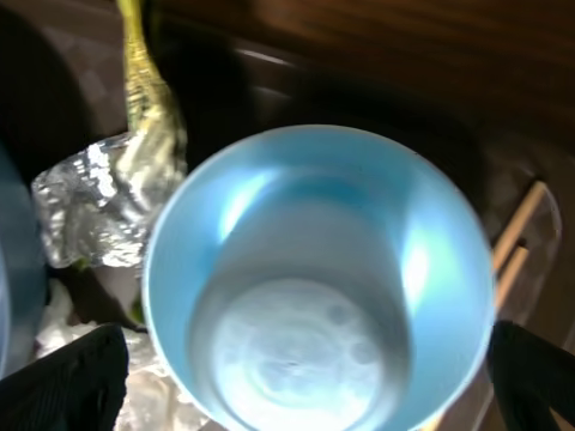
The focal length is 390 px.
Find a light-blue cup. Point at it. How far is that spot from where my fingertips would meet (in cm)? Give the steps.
Where the fingertips would meet: at (297, 356), depth ~ 9.5 cm
Light-blue cup: at (319, 287), depth ~ 9.2 cm
Ahead = object depth - fingertip depth = 9.2 - 9.5 = -0.3 cm
Right of the fingertips ~ 0.5 cm
Down from the fingertips ~ -1.7 cm
Straight-line distance = sqrt(ahead**2 + right**2 + down**2) = sqrt((-0.3)**2 + 0.5**2 + (-1.7)**2) = 1.8 cm
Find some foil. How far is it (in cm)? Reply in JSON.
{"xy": [103, 192], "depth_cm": 17.5}
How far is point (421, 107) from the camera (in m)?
0.16
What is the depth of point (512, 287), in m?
0.17
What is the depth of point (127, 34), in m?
0.12
